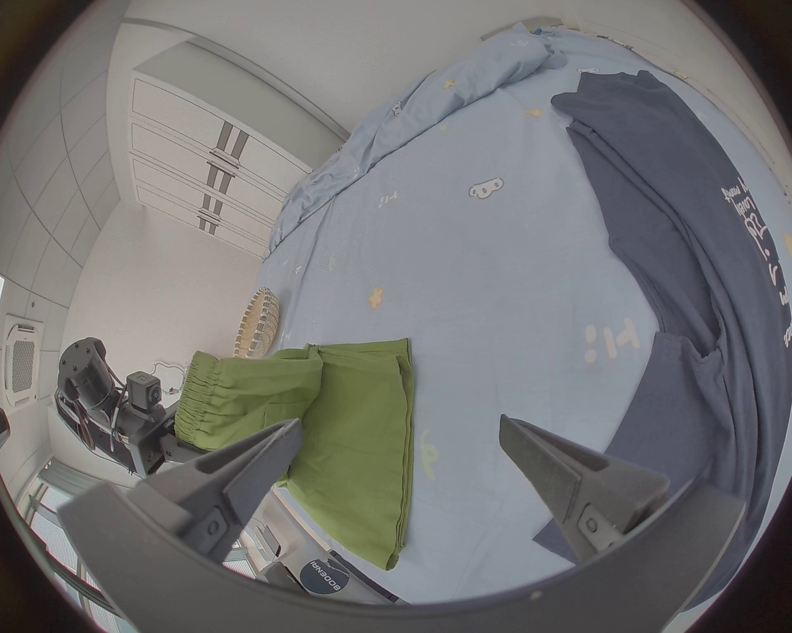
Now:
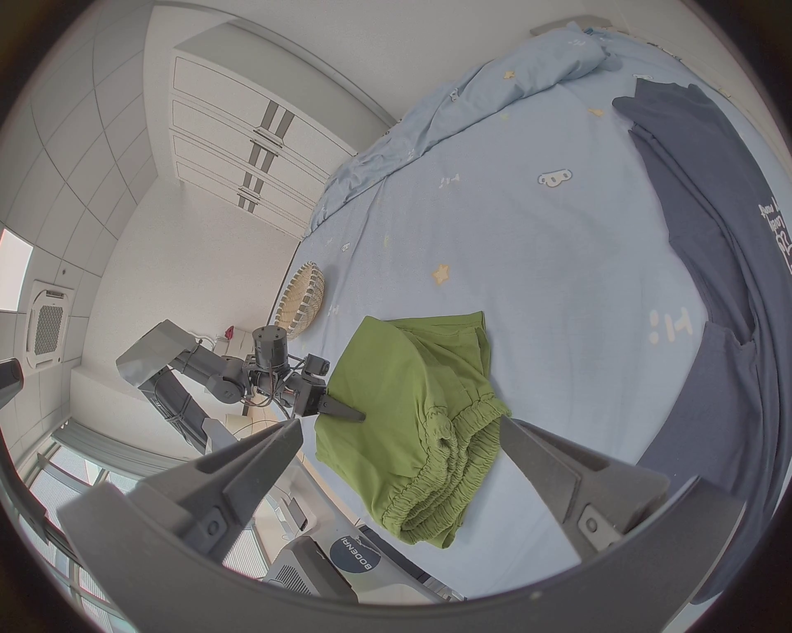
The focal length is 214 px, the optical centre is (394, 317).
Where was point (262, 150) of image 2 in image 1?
[219, 171]
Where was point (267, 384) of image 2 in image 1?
moved
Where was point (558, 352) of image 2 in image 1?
[484, 377]
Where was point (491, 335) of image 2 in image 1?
[417, 361]
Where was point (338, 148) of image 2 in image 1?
[293, 167]
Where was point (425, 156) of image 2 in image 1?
[369, 173]
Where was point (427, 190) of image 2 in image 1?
[368, 209]
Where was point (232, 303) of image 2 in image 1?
[199, 329]
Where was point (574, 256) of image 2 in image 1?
[501, 271]
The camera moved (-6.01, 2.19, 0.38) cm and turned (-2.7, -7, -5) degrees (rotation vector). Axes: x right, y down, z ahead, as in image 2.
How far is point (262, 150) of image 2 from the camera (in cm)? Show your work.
In image 1: (219, 171)
Lens distortion: too large to triangulate
Depth by eye ≈ 116.7 cm
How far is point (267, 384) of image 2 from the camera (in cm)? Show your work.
In image 1: it moved, so can't triangulate
Depth by eye ≈ 31.8 cm
